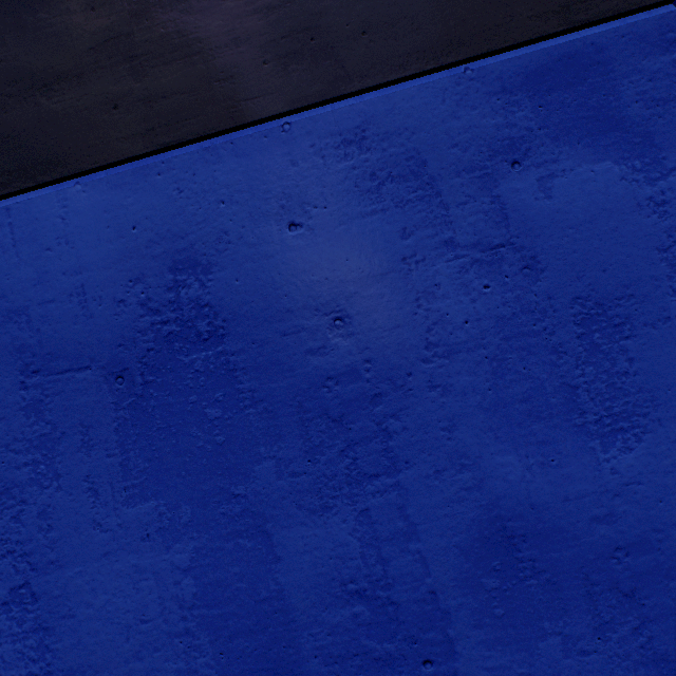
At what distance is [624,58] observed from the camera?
4.97 feet

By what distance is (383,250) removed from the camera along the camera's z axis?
5.03 feet

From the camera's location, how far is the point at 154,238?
159cm

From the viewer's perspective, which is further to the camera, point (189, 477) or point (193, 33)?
point (193, 33)

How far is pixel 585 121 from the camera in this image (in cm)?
151

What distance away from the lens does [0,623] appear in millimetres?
1547

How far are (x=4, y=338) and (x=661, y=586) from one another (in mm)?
3118

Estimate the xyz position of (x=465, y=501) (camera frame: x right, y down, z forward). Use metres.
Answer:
(0.55, 0.71, 1.46)

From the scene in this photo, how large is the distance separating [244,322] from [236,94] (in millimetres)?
1088

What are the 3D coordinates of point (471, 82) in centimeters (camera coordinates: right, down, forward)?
(61, -117, 155)

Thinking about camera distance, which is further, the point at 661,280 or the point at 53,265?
the point at 53,265

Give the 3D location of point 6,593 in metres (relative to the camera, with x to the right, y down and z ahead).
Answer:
(-1.52, 1.17, 1.55)

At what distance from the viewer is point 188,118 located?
1612 mm

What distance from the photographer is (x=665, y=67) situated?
4.94ft

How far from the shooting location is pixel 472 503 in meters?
1.46

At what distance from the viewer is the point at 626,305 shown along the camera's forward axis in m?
1.47

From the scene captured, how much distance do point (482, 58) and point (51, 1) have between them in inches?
83.8

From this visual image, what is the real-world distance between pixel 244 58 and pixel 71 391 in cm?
177

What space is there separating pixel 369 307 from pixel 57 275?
1.49 metres

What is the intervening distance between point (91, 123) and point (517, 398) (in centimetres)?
237
